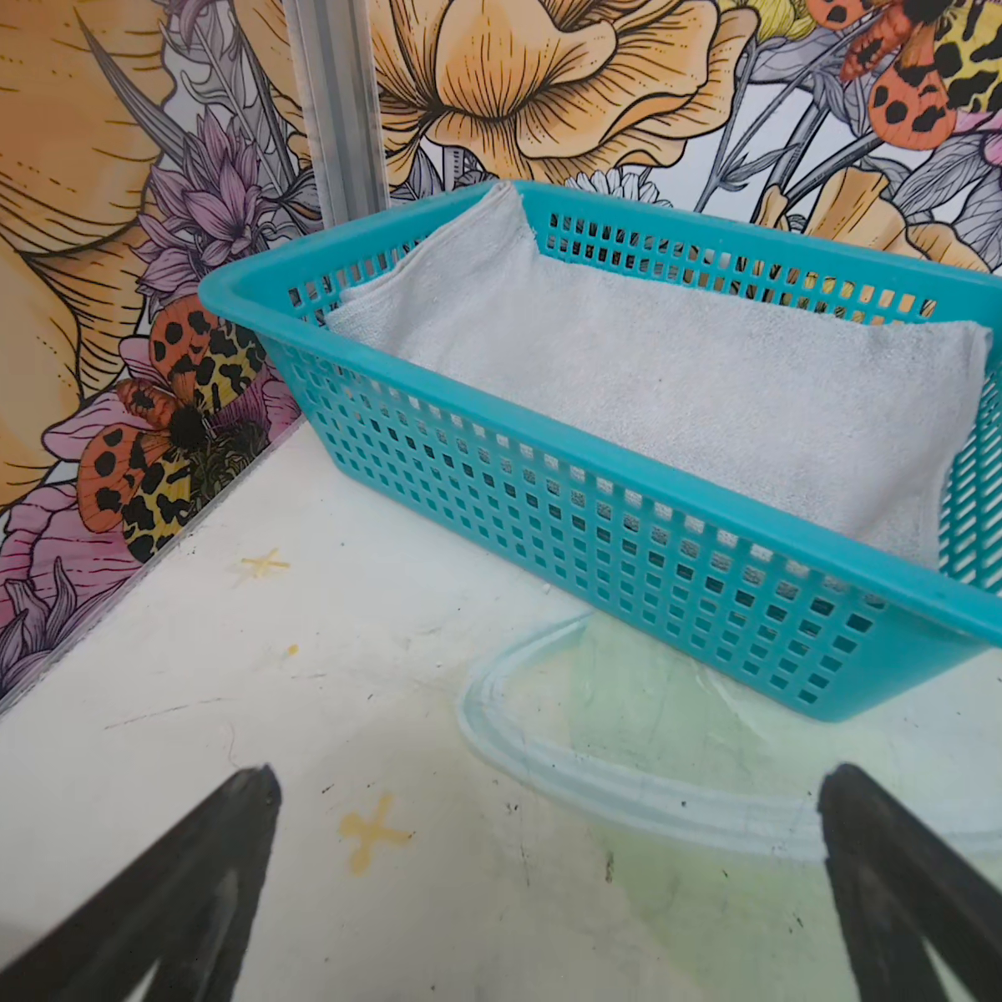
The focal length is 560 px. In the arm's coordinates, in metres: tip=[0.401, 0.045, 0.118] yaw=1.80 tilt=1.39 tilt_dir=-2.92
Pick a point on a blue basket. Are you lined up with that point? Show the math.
Blue basket: at (635, 556)
Spot straight below the gripper: (528, 1000)
Gap right in the image ≈ 0.036 m
Gap up in the image ≈ 0.105 m
Image right, in the arm's axes = (cos(yaw), sin(yaw)) = (cos(1.80), sin(1.80)) = (-0.227, 0.974)
Image up, in the arm's axes = (-sin(yaw), cos(yaw)) = (-0.974, -0.227)
Move = gap right · image right + gap up · image up = 0.036 · (-0.227, 0.974) + 0.105 · (-0.974, -0.227) = (-0.110, 0.011) m
New position = tip + move = (0.401, 0.045) + (-0.110, 0.011) = (0.291, 0.056) m
Distance to move = √((-0.110)² + 0.011²) = 0.111 m
Lined up (within 0.02 m)? 0.111 ≥ 0.02, so no
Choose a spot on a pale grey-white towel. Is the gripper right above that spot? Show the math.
Pale grey-white towel: at (679, 391)
Spot straight below the gripper: (528, 1000)
Gap right in the image ≈ 0.081 m
Gap up in the image ≈ 0.241 m
Image right, in the arm's axes = (cos(yaw), sin(yaw)) = (cos(1.80), sin(1.80)) = (-0.227, 0.974)
Image up, in the arm's axes = (-sin(yaw), cos(yaw)) = (-0.974, -0.227)
Move = gap right · image right + gap up · image up = 0.081 · (-0.227, 0.974) + 0.241 · (-0.974, -0.227) = (-0.253, 0.024) m
New position = tip + move = (0.401, 0.045) + (-0.253, 0.024) = (0.148, 0.069) m
Distance to move = √((-0.253)² + 0.024²) = 0.254 m
Lined up (within 0.02 m)? 0.254 ≥ 0.02, so no
